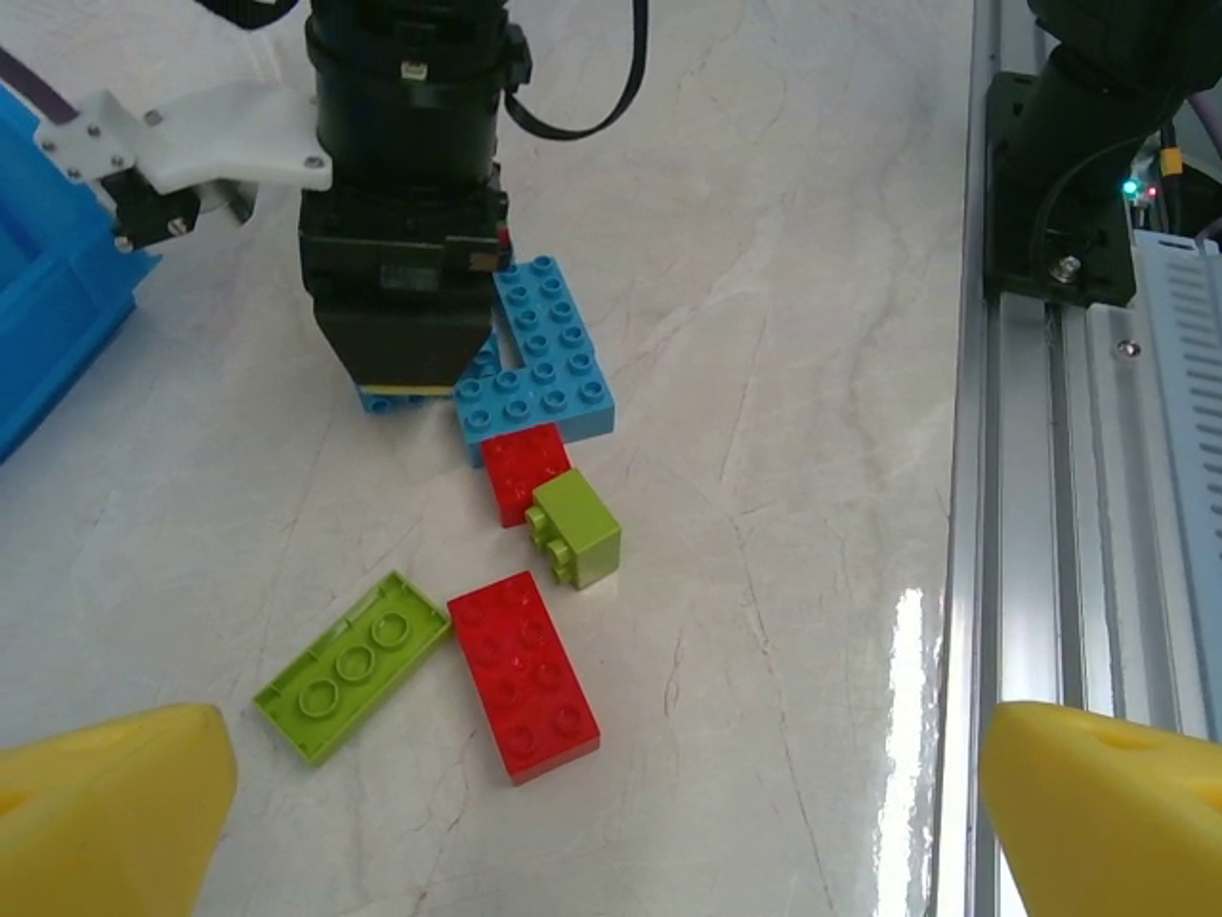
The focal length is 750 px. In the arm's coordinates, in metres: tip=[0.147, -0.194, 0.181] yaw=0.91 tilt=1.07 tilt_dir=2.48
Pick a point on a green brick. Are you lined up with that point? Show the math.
Green brick: pixel (340, 679)
Going straight down, the gripper lands at: (607, 890)
Gap right in the picture ≈ -0.093 m
Gap up in the picture ≈ 0.064 m
Picture right, in the arm's axes = (cos(yaw), sin(yaw)) = (cos(0.91), sin(0.91)) = (0.614, 0.790)
Picture up, in the arm's axes = (-sin(yaw), cos(yaw)) = (-0.790, 0.614)
Move = gap right * picture right + gap up * picture up = -0.093 * (0.614, 0.790) + 0.064 * (-0.790, 0.614) = (-0.108, -0.034) m
Target = tip + move = (0.147, -0.194) + (-0.108, -0.034) = (0.039, -0.228) m
Distance to move = sqrt((-0.108)^2 + (-0.034)^2) = 0.113 m
Lined up (within 0.02 m)? 0.113 >= 0.02, so no
